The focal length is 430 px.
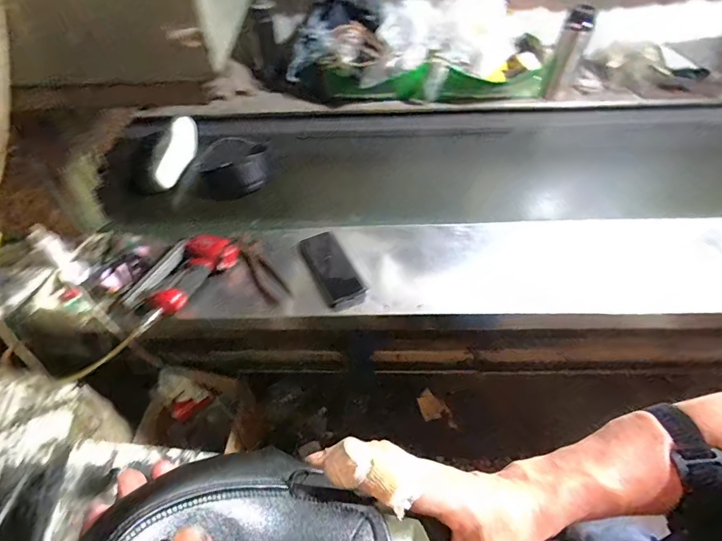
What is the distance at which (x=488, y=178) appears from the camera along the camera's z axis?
1.320m

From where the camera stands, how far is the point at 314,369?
1.533 m

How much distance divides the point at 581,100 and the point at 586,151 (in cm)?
14.4

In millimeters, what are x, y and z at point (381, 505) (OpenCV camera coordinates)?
(11, 142, 262)

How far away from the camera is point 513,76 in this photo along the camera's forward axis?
3.923 feet

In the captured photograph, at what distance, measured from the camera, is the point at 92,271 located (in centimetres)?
84.4

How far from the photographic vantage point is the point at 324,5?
45.15 inches

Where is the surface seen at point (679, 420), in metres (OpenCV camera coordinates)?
(0.266, 0.126, 0.382)

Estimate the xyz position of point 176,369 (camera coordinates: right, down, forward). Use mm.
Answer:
(-569, 304, 1283)

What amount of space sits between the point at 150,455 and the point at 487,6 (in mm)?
1242

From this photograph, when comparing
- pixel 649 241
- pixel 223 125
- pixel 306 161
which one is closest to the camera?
pixel 649 241

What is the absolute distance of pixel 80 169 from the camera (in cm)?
87.6

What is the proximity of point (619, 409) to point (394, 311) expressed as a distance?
1.159 metres

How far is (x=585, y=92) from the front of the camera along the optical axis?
4.185ft

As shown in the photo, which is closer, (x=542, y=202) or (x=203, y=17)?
(x=203, y=17)

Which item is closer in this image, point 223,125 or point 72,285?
point 72,285

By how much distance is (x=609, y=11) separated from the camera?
3.947 feet

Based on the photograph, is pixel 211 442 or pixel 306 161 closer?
pixel 306 161

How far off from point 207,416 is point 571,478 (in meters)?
1.175

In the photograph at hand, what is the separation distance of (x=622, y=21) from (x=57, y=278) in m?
1.526

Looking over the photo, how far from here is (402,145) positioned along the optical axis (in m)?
1.218

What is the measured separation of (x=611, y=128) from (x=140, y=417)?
1583mm

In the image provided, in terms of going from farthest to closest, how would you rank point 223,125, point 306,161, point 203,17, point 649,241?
point 223,125 > point 306,161 > point 649,241 > point 203,17
